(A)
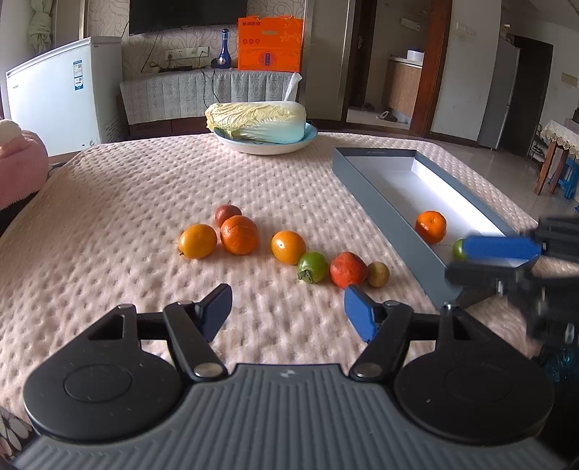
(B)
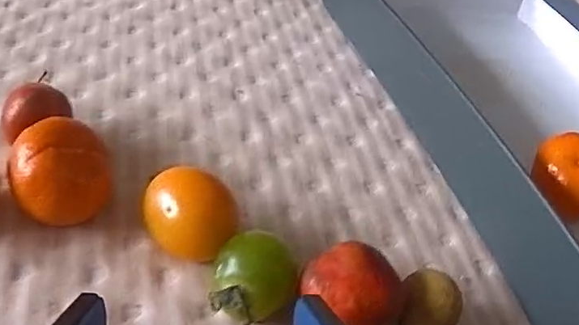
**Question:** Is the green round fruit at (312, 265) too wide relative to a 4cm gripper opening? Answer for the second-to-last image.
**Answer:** no

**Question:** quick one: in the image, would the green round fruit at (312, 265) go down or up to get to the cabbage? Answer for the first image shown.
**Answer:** up

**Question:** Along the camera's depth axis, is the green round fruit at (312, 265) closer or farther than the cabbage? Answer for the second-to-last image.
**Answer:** closer

